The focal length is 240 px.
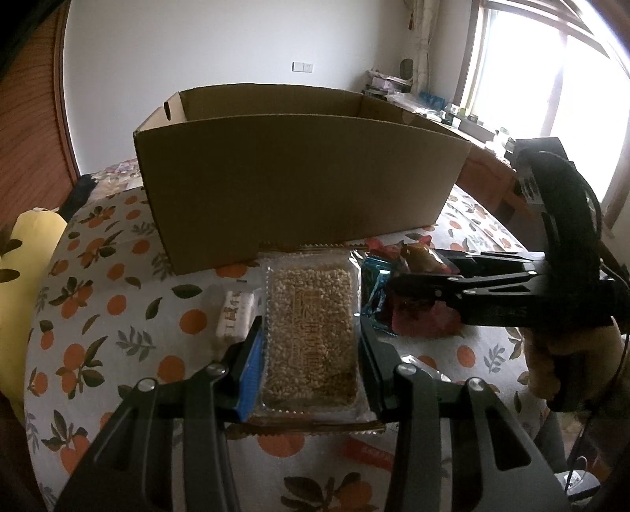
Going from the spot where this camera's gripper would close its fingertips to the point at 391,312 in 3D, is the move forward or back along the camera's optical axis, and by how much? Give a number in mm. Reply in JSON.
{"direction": "forward", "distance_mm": 43}

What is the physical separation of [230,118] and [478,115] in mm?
2115

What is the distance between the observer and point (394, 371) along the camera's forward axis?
0.078 meters

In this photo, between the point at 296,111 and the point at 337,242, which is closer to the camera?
the point at 337,242

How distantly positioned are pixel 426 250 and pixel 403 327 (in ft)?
0.227

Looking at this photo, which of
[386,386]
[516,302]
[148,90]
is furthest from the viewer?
[148,90]

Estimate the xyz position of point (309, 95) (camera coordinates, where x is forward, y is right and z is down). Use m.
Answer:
(0.310, -0.005, -0.258)

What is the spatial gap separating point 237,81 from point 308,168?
1852 millimetres

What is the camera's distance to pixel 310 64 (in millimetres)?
1463

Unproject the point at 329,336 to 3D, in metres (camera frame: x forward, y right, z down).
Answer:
(0.105, 0.008, 0.033)

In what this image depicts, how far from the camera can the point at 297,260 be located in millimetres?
127

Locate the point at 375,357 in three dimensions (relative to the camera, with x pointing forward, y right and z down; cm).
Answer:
(8.7, 2.4, 3.7)

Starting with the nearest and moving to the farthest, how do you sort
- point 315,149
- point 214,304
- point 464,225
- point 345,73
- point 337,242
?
point 315,149 < point 214,304 < point 337,242 < point 464,225 < point 345,73

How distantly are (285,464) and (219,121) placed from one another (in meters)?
0.193

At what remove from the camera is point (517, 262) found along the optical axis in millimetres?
147

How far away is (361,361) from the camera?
0.319 feet

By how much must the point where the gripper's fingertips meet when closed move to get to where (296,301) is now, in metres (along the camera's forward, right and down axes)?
(-0.017, -0.007, -0.016)

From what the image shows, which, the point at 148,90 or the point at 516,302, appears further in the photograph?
the point at 148,90

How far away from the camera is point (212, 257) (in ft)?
0.599

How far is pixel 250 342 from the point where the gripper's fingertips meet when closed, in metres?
0.045

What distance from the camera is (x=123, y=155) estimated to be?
132.2cm

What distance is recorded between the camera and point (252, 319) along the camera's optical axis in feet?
0.512

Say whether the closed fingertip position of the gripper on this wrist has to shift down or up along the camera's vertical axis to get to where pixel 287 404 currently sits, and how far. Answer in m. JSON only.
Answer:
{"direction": "down", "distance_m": 0.026}

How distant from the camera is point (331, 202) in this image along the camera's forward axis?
7.45 inches

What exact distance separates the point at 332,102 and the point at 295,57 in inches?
67.11

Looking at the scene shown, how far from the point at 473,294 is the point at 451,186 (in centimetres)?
18.5
